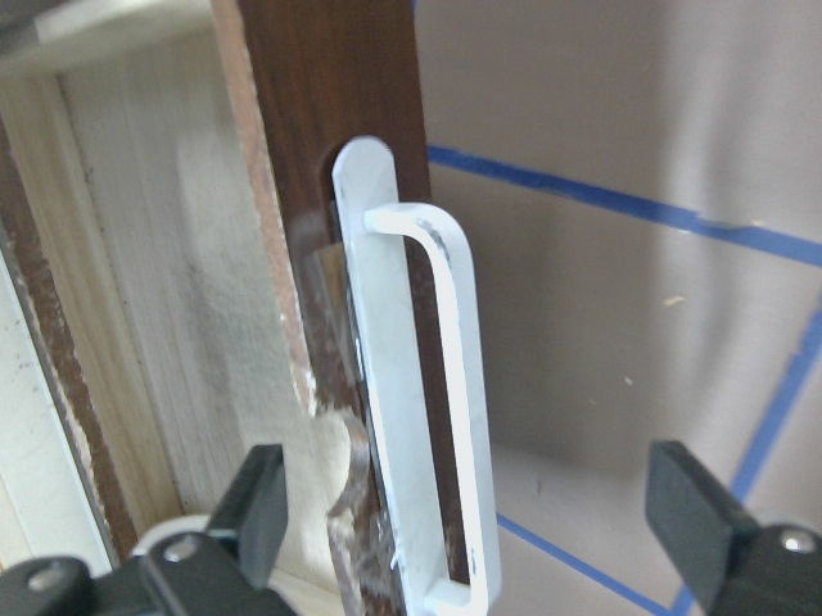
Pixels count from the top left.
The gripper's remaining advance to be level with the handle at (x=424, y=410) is 4 cm.
